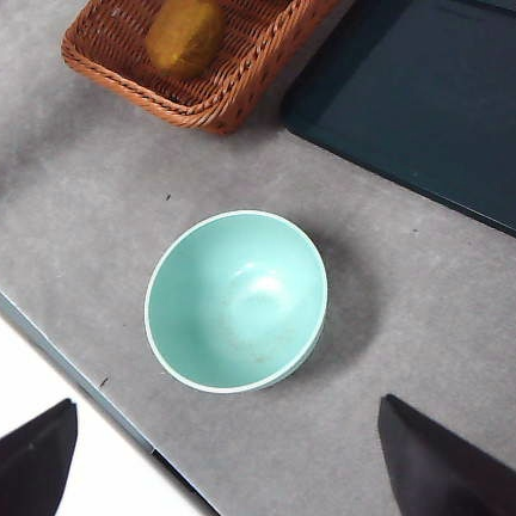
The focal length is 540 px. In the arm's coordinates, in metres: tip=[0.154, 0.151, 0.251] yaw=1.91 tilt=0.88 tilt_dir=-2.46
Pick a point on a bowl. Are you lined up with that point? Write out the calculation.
Bowl: pixel (237, 302)
Going straight down, the gripper lands at: (373, 493)
Gap right in the picture ~ -0.079 m
Gap up in the picture ~ 0.127 m
Picture right, in the arm's axes = (cos(yaw), sin(yaw)) = (cos(1.91), sin(1.91)) = (-0.333, 0.943)
Picture up, in the arm's axes = (-sin(yaw), cos(yaw)) = (-0.943, -0.333)
Move = gap right * picture right + gap up * picture up = -0.079 * (-0.333, 0.943) + 0.127 * (-0.943, -0.333) = (-0.093, -0.117) m
Target = tip + move = (0.154, 0.151) + (-0.093, -0.117) = (0.061, 0.034) m
Distance to move = sqrt((-0.093)**2 + (-0.117)**2) = 0.149 m
Lined up (within 0.02 m)? 0.149 >= 0.02, so no
